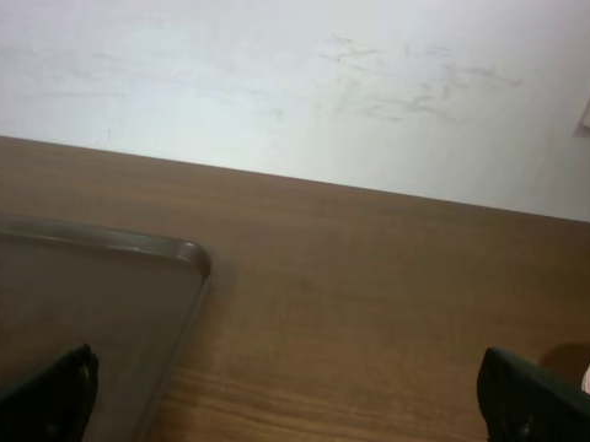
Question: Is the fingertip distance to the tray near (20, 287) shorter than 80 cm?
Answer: yes

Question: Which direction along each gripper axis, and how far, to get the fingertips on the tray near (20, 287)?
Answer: 23.6 cm left, 12.9 cm down and 21.9 cm forward

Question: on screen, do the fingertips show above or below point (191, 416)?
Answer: above

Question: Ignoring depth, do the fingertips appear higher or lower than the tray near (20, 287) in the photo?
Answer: lower

